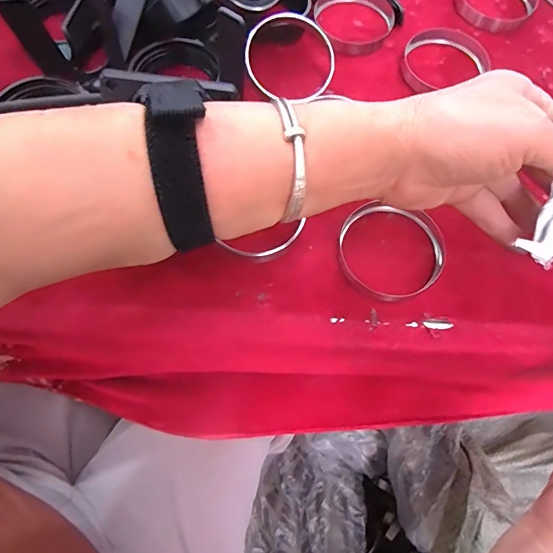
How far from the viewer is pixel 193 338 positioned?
0.270 metres

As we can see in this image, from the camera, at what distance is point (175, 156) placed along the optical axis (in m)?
0.178

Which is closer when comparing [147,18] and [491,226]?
[491,226]

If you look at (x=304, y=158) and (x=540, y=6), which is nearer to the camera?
(x=304, y=158)

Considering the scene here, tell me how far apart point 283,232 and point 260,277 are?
3.5 cm

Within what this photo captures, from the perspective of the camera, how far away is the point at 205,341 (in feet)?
0.890

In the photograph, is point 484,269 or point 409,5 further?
point 409,5

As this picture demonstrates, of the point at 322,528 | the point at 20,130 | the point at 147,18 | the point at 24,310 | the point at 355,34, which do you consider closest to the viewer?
the point at 20,130

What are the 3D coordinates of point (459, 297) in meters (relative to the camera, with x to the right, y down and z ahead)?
(0.123, 0.014, 0.271)

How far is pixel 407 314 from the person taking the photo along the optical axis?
269 mm

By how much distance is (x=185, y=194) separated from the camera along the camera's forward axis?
0.643 ft

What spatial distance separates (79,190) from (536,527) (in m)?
0.277

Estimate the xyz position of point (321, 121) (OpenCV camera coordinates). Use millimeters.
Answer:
(20, -68, 177)

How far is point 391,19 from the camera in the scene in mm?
353

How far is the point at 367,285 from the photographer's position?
0.274 m

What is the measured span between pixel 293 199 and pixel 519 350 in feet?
0.614

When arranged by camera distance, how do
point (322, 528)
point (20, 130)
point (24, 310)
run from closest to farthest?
1. point (20, 130)
2. point (24, 310)
3. point (322, 528)

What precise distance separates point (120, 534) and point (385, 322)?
0.861 feet

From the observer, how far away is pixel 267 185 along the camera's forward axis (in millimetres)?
179

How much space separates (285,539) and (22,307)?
0.380 meters

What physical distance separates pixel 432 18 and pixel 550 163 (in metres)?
0.269

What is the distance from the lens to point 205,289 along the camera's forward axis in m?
0.276

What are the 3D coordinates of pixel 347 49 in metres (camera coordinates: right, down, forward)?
(0.063, -0.202, 0.355)
